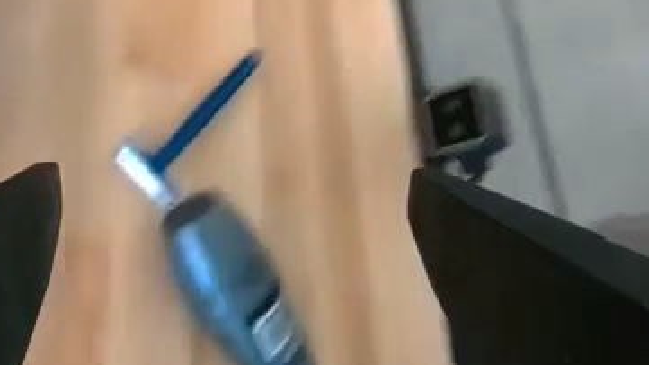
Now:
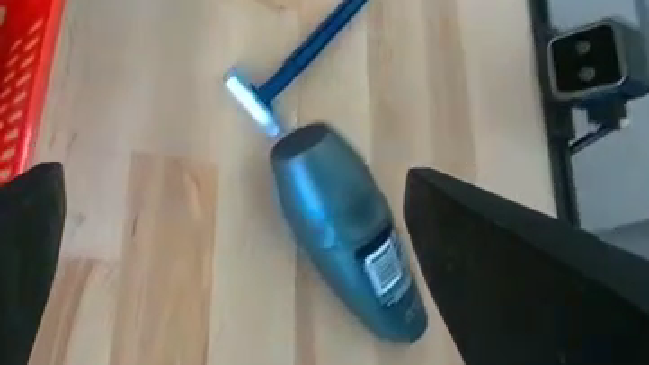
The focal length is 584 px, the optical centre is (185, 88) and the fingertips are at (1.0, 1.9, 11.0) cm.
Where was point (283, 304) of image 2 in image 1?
out of view
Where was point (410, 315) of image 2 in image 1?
out of view
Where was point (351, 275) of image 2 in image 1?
[242, 341]
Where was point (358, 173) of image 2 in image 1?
[248, 239]
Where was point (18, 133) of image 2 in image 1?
out of view
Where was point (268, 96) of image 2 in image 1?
[161, 164]
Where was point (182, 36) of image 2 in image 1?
[73, 110]
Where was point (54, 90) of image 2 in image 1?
out of view
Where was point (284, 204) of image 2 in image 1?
[178, 275]
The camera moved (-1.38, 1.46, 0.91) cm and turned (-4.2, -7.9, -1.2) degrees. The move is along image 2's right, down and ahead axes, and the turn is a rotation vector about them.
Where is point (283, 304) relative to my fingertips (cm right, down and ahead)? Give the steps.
Match in image 1: out of view, so can't triangulate
Depth by eye ≈ 27.2 cm
Right of the camera = (x - centre x) * depth / focal length = (283 - 185) * 27.2 / 584 = 4.6 cm
Down from the camera = (y - centre y) * depth / focal length = (304 - 88) * 27.2 / 584 = 10.1 cm
From the fingertips = (right, down, depth) - fingertips = (4.6, 10.1, 27.2) - (1.0, 1.9, 11.0) = (3.6, 8.2, 16.2) cm
Would closing now pinch that exact spot? no
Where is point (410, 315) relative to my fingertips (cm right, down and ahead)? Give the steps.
Match in image 1: out of view, so can't triangulate
Depth by eye ≈ 27.2 cm
Right of the camera ≈ 10.6 cm
Down from the camera ≈ 10.7 cm
From the fingertips = (right, down, depth) - fingertips = (10.6, 10.7, 27.2) - (1.0, 1.9, 11.0) = (9.6, 8.8, 16.2) cm
Would closing now pinch that exact spot? no
